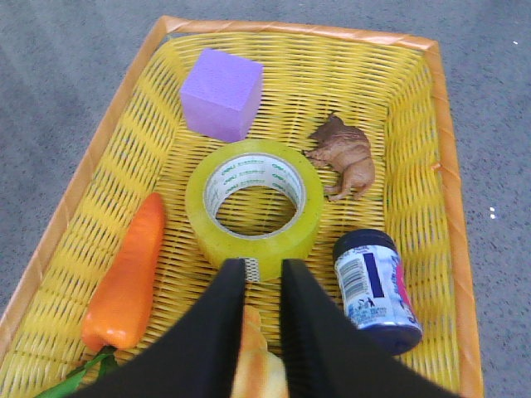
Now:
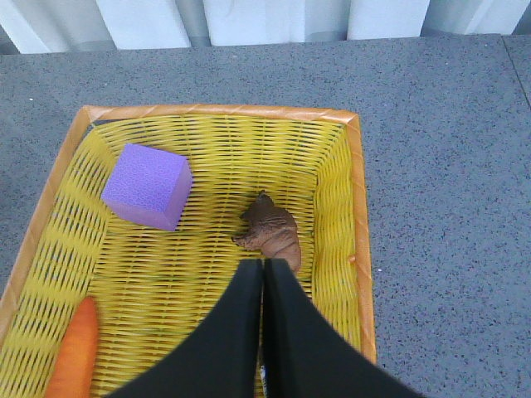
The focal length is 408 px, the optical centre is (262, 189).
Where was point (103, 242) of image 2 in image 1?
[170, 149]
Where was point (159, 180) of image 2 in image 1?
[237, 82]
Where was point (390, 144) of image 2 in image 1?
[460, 88]
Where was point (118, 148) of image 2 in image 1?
[190, 63]
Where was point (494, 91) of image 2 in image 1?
out of view
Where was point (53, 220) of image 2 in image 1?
[130, 109]
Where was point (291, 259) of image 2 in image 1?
[365, 172]
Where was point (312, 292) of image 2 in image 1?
[384, 210]
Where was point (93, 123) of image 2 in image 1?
[170, 34]
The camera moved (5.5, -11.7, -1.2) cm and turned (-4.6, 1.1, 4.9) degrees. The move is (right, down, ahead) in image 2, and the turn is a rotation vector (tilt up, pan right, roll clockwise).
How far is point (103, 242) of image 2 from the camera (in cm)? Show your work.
In image 1: (170, 149)
Lens distortion: small
With the camera's turn undone = (170, 149) rotated by (4.6, -1.1, -4.9) degrees = (156, 124)
Disparity in y = 124 - 242 = -118 px
Pixels from centre = 124 - 189 = -65 px
Depth = (focal length · move down - pixels from centre · move ahead) / disparity = (408 · (-11.7) - (-65) · (-1.2)) / (-118) = (-4773.6 - 78) / (-118) = -4851.6 / (-118) = 41.1 cm
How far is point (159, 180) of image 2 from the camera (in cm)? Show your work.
In image 1: (237, 82)
Lens distortion: small
With the camera's turn undone = (237, 82) rotated by (4.6, -1.1, -4.9) degrees = (218, 49)
Disparity in y = 49 - 180 = -131 px
Pixels from centre = 49 - 189 = -140 px
Depth = (focal length · move down - pixels from centre · move ahead) / disparity = (408 · (-11.7) - (-140) · (-1.2)) / (-131) = (-4773.6 - 168) / (-131) = -4941.6 / (-131) = 37.7 cm
